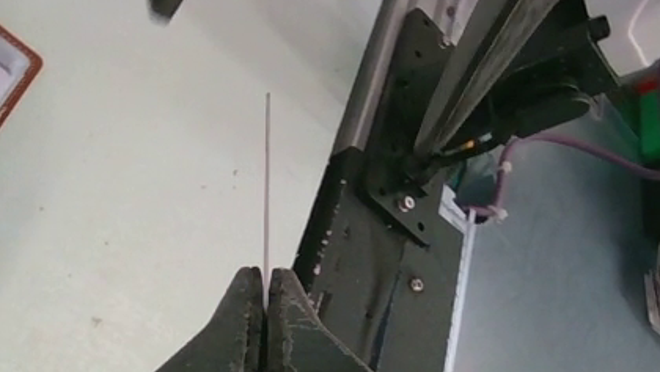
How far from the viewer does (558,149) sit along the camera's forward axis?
26.61 inches

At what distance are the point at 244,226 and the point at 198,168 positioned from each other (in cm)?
4.0

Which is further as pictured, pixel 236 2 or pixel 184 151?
pixel 236 2

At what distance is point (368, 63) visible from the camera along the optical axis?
502 millimetres

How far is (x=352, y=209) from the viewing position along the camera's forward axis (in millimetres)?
429

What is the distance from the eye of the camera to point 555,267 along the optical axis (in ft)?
1.956

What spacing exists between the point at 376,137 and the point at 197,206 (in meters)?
0.156

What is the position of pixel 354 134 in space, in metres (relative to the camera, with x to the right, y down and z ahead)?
(0.015, -0.035, 0.457)

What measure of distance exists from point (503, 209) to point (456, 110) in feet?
1.359

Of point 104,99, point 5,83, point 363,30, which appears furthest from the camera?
point 363,30

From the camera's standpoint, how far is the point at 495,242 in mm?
539

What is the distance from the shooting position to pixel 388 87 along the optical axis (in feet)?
1.610

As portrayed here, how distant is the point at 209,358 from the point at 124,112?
0.264 metres

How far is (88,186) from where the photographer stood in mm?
305

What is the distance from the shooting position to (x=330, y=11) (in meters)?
0.484

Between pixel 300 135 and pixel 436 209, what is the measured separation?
11.9cm

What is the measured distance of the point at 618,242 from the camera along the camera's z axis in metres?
0.706

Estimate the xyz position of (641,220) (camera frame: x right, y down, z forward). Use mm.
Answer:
(341, 38, 770)

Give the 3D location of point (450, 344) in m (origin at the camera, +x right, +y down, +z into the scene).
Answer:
(0.079, 0.106, 0.455)

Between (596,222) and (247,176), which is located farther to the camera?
(596,222)

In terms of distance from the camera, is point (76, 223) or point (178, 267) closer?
point (76, 223)

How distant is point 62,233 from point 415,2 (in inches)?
14.98

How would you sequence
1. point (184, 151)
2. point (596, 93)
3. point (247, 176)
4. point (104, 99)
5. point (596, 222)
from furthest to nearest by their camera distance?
1. point (596, 222)
2. point (596, 93)
3. point (247, 176)
4. point (184, 151)
5. point (104, 99)
